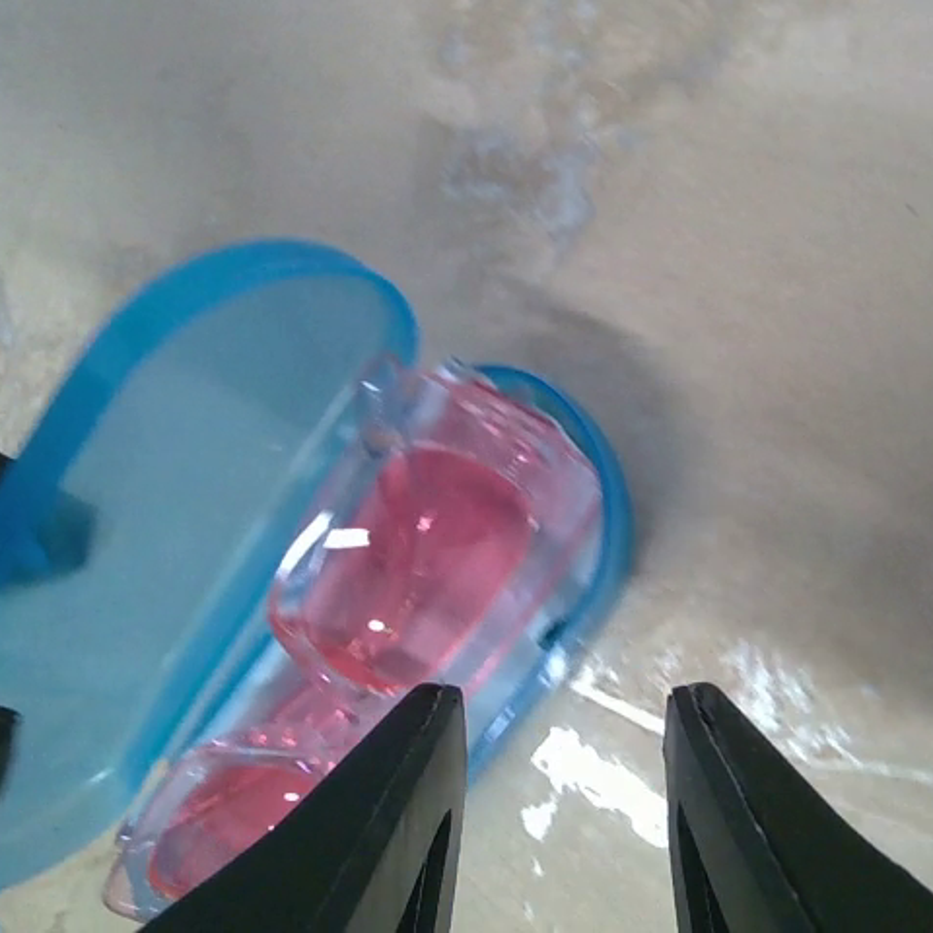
What's the distance from the claw tips to the lid at [105, 587] in cm? Digits only.
9.4
